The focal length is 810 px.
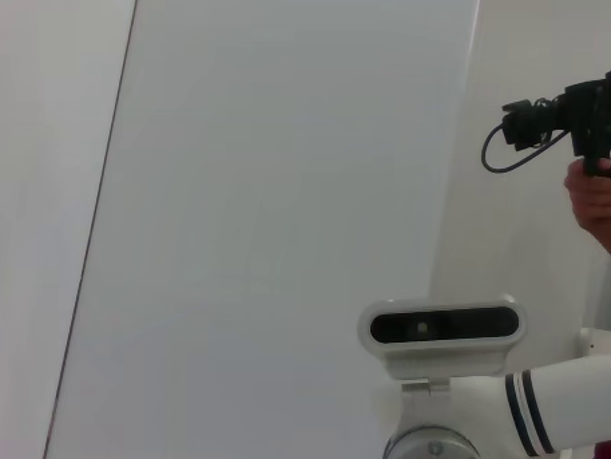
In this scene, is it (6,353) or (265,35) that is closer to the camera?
(6,353)

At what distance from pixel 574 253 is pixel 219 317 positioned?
118.9 cm

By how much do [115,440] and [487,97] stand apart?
4.414 ft

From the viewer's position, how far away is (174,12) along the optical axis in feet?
3.13

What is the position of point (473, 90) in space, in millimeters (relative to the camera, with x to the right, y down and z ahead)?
(399, -330, 1961)

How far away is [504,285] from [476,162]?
0.959 feet

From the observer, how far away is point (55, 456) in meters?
0.91

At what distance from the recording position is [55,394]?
0.91 meters

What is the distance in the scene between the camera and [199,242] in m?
0.93

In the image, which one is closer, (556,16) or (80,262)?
(80,262)

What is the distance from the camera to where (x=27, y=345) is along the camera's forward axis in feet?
2.72

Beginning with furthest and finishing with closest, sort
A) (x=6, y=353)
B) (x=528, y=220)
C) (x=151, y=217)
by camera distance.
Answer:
(x=528, y=220) > (x=151, y=217) > (x=6, y=353)

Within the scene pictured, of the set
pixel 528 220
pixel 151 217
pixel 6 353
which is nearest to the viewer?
pixel 6 353

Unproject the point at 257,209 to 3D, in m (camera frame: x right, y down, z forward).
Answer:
(-0.055, -0.023, 0.930)

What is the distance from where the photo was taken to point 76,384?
91.4 centimetres

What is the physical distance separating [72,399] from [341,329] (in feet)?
1.03

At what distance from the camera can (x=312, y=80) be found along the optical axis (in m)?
0.94

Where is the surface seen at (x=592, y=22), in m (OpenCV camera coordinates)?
(0.671, -0.485, 1.954)

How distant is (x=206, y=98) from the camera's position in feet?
3.10

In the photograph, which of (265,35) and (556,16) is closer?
(265,35)

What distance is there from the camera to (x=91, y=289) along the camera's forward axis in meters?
0.93

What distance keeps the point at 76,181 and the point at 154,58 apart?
7.01 inches

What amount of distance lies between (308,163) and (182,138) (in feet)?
0.49
